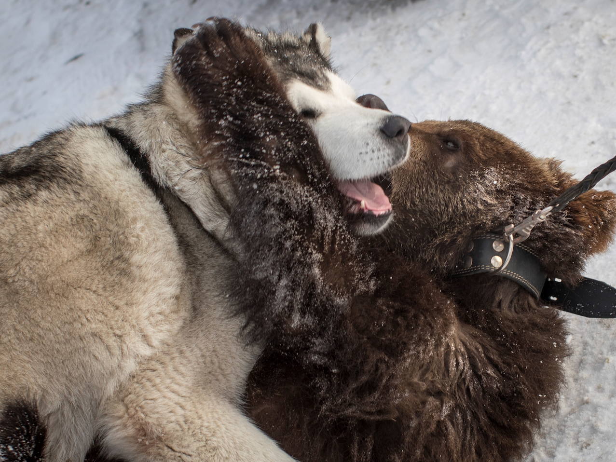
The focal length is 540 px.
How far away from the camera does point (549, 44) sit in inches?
206

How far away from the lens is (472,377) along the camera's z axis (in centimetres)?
246

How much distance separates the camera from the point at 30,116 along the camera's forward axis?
20.5 feet

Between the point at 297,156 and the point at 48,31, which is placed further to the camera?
the point at 48,31

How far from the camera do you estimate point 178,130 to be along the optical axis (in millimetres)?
2625

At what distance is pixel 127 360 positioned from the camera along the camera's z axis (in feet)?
7.37

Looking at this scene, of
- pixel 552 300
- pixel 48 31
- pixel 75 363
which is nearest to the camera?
pixel 75 363

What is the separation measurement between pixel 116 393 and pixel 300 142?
4.37 feet

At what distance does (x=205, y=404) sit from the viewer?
2286mm

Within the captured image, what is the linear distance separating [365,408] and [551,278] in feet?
3.68

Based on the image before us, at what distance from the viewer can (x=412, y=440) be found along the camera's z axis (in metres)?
2.35

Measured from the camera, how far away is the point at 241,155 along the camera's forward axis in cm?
240

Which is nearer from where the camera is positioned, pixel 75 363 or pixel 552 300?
pixel 75 363

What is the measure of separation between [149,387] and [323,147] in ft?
4.34

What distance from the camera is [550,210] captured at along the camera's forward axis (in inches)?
93.1

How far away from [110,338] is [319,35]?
217 cm

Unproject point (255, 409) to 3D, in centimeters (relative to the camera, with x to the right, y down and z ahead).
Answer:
(-23, 79, 241)

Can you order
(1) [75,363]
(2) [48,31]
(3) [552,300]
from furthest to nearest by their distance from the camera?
(2) [48,31], (3) [552,300], (1) [75,363]

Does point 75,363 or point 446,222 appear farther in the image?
point 446,222

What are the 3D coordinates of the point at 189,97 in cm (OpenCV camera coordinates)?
(-55, -62, 251)

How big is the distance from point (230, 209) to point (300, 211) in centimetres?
38

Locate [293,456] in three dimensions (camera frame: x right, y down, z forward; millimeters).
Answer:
(-64, 995, 2398)

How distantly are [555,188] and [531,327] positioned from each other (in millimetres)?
696
